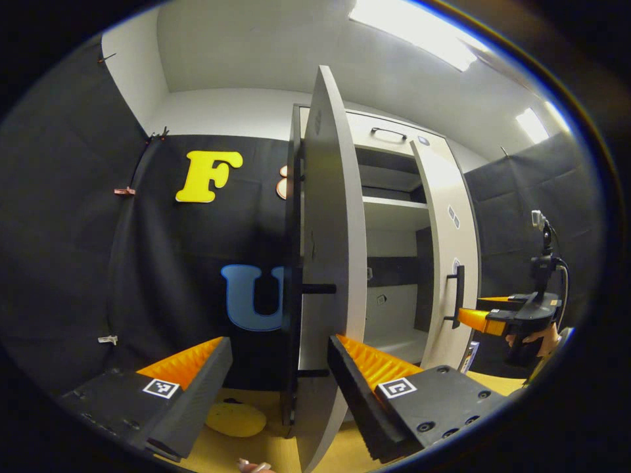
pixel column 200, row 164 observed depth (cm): 76.7
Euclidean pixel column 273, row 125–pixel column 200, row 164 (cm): 51.1
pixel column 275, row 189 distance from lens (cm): 86.2
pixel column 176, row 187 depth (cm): 70.1
